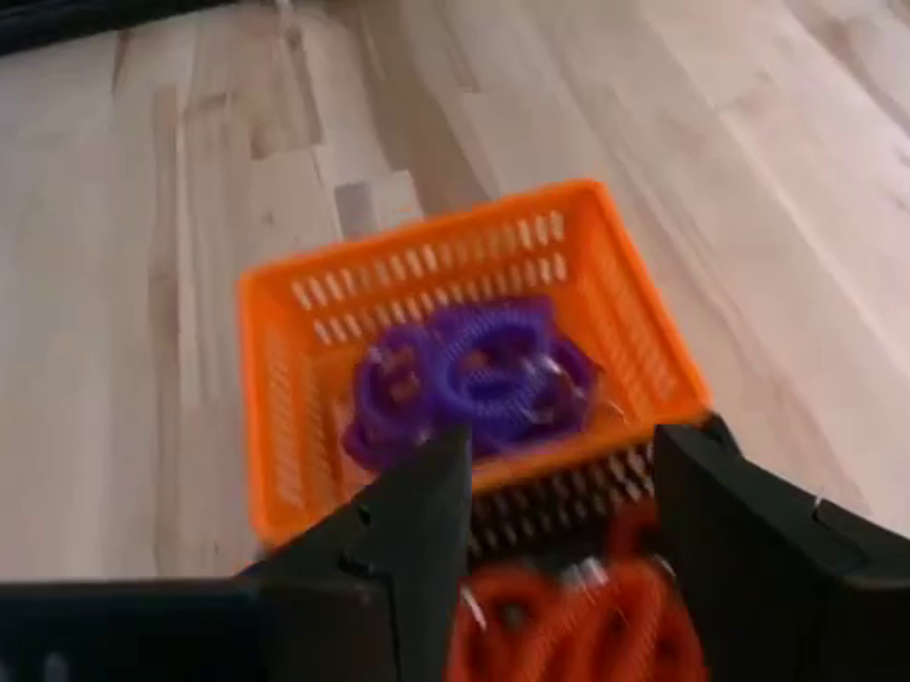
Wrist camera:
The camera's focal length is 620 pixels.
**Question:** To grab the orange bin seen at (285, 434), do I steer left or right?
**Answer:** Should be left.

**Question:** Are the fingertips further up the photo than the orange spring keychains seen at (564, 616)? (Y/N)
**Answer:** Y.

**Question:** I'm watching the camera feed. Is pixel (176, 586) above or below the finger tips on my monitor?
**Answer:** Pixel (176, 586) appears below the finger tips in the picture.

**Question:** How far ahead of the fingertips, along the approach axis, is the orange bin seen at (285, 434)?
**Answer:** 4.3 in along the approach axis.

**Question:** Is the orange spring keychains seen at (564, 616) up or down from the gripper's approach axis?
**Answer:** The gripper should go down.

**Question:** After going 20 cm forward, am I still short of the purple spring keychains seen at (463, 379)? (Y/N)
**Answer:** N

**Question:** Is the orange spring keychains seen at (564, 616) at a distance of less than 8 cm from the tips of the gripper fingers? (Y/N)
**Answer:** N

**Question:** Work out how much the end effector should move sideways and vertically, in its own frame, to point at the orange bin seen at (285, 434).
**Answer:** Shift 3.7 in left and 2.3 in down.

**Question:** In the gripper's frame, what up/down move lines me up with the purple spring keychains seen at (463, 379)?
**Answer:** Move the gripper 1.7 in down.

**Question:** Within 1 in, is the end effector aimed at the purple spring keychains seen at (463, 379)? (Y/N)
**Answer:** N

